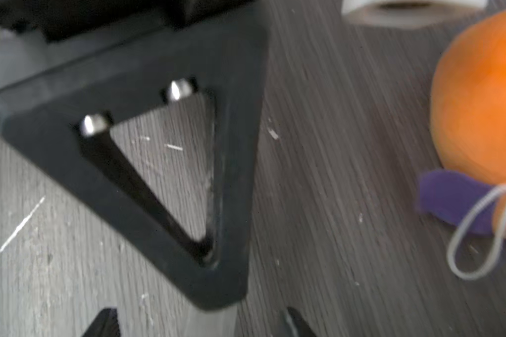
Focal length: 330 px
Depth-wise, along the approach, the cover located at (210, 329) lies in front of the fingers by 4.0 cm.
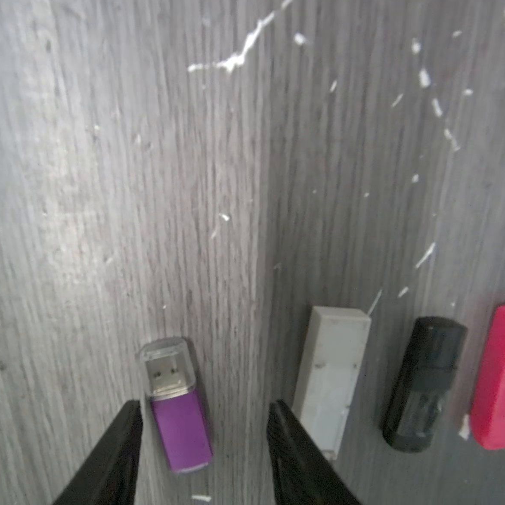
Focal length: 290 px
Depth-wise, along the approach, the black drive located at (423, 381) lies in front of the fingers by 1.0 cm.
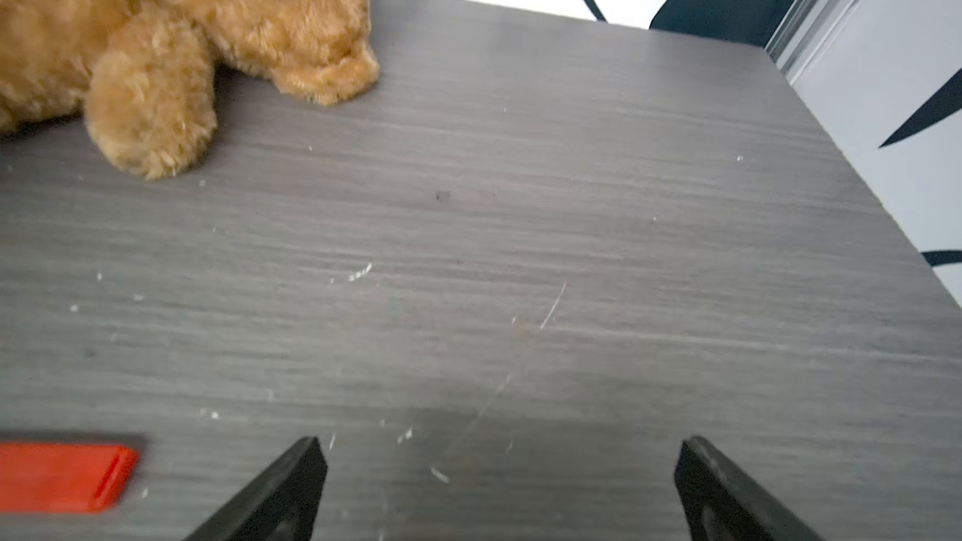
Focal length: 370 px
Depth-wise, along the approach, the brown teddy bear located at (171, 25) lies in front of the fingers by 15.6 cm.
